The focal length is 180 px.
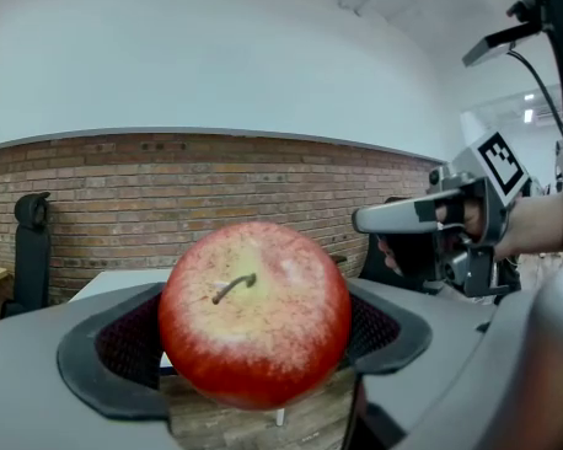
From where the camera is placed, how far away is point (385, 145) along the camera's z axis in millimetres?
1267

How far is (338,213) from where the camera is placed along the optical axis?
49.97 inches

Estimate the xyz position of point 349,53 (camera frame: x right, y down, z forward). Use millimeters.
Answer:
(549, -1224, 1002)

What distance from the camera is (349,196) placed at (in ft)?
4.279

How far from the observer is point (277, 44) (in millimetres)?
759

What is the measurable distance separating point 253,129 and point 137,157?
0.579m

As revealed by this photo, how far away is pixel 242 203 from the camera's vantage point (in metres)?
0.949

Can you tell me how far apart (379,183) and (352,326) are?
64.49 inches

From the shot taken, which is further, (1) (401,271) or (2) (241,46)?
(2) (241,46)

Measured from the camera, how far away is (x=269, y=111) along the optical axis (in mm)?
809

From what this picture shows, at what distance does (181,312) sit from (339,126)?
1226 mm

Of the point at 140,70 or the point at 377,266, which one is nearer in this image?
the point at 140,70

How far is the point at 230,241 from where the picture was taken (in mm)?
71

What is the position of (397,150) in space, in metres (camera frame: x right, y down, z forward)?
(0.992, -0.591, 1.377)

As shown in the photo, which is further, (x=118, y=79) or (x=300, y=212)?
(x=300, y=212)

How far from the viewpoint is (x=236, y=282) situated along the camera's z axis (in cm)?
6.2

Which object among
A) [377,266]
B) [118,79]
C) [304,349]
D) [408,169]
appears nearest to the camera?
[304,349]

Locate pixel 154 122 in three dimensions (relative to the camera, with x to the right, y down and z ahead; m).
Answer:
(-0.519, -0.416, 0.581)

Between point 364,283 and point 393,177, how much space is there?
1850 millimetres

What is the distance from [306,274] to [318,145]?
1208 millimetres

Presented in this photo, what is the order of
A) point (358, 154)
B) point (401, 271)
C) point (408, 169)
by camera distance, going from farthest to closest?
point (408, 169)
point (358, 154)
point (401, 271)

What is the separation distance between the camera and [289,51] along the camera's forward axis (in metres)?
0.798

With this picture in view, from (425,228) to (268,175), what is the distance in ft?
3.007
